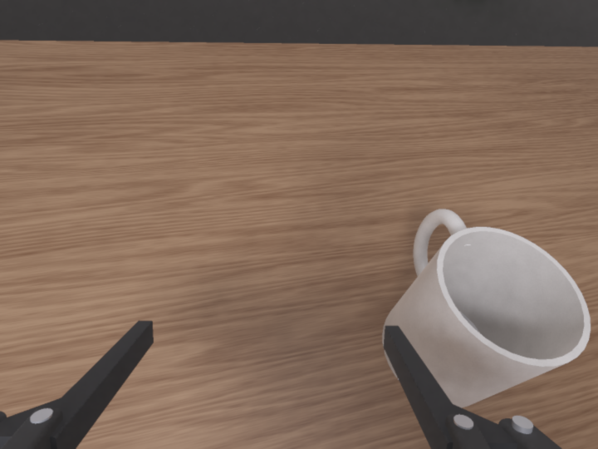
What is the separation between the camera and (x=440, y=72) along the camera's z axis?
503 mm

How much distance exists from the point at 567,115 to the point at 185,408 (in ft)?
1.823

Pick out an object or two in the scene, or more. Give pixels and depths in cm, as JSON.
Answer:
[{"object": "mug", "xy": [494, 303], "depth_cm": 24.3}]

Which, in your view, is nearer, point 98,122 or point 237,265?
point 237,265

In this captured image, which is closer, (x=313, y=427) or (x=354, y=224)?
(x=313, y=427)

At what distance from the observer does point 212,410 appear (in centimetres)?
21.3

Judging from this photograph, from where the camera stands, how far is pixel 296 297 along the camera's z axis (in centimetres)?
26.4

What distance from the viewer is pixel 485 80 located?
1.662 feet

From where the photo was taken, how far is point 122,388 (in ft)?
0.700

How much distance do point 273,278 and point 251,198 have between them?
82 mm

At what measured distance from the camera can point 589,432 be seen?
0.765 ft

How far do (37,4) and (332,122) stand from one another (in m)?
2.083

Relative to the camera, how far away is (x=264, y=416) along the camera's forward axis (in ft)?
0.703

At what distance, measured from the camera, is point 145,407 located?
0.686 ft

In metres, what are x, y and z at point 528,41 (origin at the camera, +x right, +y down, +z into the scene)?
(1.430, -1.141, 2.253)

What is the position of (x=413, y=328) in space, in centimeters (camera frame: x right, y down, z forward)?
(6.5, 6.0, 20.7)

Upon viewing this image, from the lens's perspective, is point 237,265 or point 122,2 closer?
point 237,265

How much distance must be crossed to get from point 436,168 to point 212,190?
0.228 metres
